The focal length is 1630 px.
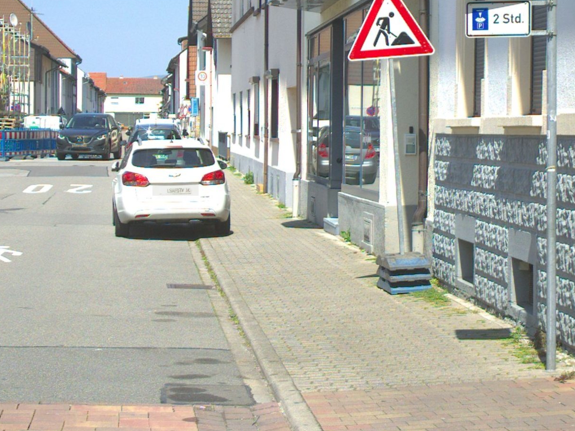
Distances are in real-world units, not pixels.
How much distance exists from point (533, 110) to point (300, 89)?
67.4 feet

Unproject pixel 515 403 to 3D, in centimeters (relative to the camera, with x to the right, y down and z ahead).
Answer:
(131, 107, 943)

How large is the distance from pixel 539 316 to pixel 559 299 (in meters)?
0.89

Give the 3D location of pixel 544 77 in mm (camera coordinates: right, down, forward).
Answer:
(1980, -1058, 12605)

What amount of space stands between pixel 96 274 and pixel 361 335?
6.44m

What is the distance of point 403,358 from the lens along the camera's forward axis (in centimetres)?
1150

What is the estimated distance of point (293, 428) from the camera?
914 centimetres

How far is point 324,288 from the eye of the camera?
1660 cm

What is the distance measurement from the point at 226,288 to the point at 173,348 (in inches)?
201

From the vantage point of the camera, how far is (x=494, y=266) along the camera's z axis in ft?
44.6

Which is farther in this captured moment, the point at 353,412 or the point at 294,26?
the point at 294,26

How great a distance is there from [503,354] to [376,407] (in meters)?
2.13

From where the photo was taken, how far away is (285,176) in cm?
3665

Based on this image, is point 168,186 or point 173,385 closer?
point 173,385

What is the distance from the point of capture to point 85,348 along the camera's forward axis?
12191mm

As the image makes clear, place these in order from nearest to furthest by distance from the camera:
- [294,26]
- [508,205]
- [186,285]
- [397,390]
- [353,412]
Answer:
[353,412] < [397,390] < [508,205] < [186,285] < [294,26]

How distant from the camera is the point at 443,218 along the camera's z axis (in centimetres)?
1628

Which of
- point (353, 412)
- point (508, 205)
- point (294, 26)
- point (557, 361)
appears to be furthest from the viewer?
point (294, 26)

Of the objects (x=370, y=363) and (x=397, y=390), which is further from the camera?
(x=370, y=363)

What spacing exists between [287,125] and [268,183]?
608 centimetres

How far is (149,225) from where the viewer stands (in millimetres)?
25353

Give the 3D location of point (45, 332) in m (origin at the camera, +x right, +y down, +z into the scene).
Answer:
(-1.96, 0.94, 13.22)

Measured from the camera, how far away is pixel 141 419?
935 centimetres
